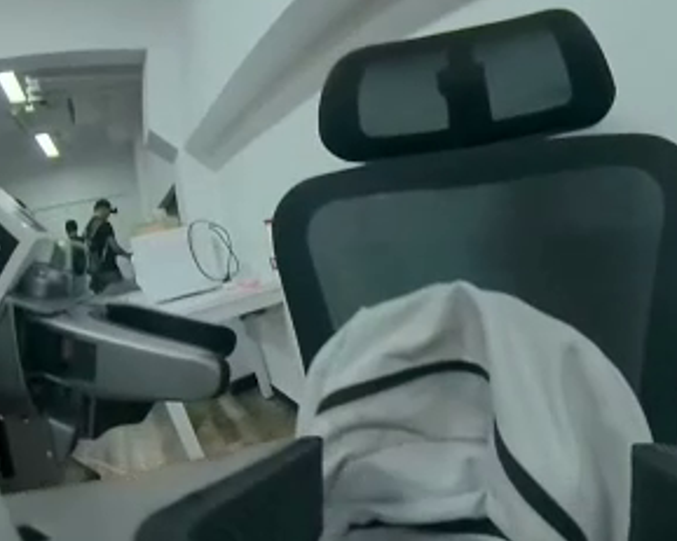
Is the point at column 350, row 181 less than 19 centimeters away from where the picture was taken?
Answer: no
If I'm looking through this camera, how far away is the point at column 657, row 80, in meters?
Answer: 0.291
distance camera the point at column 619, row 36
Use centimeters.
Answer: 31.6
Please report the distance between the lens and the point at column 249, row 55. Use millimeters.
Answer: 963
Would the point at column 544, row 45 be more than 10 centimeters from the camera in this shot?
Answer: yes
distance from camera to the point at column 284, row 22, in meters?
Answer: 0.814
